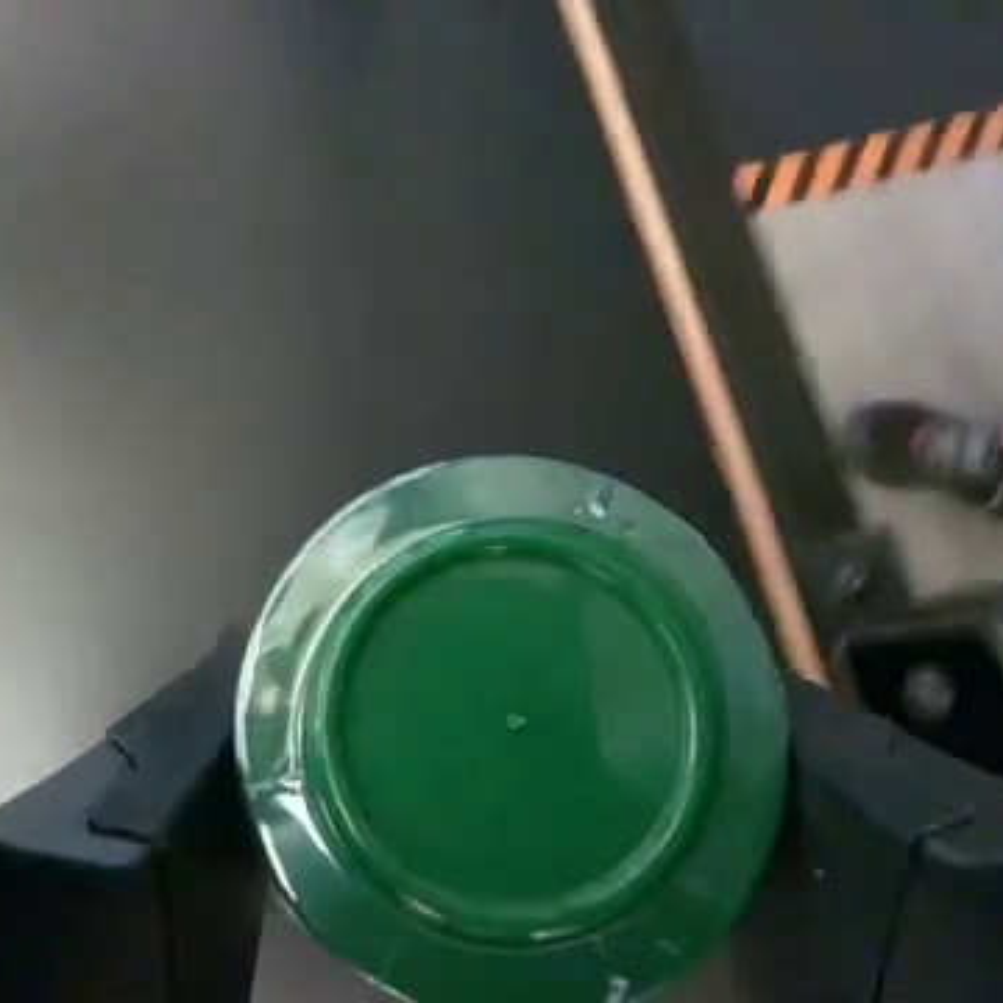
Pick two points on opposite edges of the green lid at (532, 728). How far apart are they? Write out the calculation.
Physical size ≈ 4.1 cm
Edges: (237, 733), (783, 725)
Size in pixels = √((783 − 237)² + (733 − 725)²) = 546 px
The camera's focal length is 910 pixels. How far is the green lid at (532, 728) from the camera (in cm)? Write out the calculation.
Depth = focal length × physical size / size in pixels = 910 × 4.1 / 546 = 6.8 cm
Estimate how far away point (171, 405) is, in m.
0.17
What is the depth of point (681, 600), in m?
0.07
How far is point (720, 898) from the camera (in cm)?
6.6
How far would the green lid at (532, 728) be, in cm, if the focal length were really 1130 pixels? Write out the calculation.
Depth = focal length × physical size / size in pixels = 1130 × 4.1 / 546 = 8.5 cm
